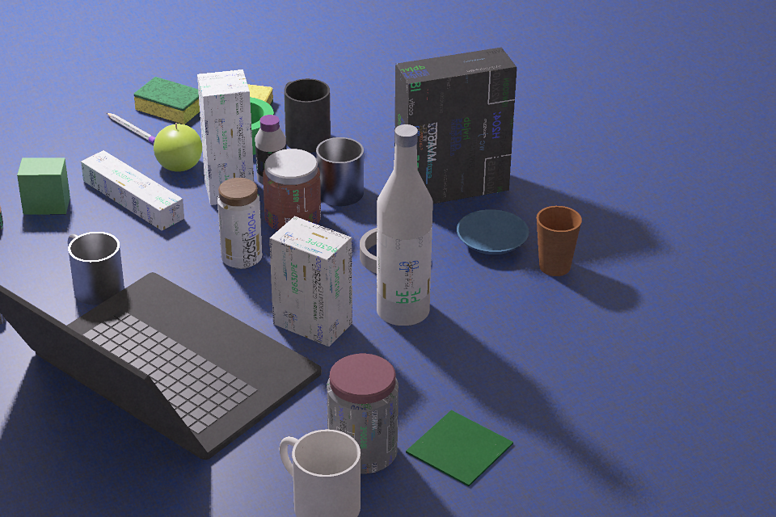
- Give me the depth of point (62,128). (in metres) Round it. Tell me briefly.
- Roughly 2.7 metres from the viewpoint.
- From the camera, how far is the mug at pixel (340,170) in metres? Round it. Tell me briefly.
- I'd say 2.5 metres.
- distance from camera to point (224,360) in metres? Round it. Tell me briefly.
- I'd say 2.2 metres.
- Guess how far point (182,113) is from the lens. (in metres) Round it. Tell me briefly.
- The camera is 2.7 metres from point (182,113).
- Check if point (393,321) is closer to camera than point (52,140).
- Yes
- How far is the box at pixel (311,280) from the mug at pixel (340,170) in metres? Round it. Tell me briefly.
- Estimated: 0.3 metres.
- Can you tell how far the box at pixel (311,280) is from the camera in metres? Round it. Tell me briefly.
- About 2.2 metres from the camera.
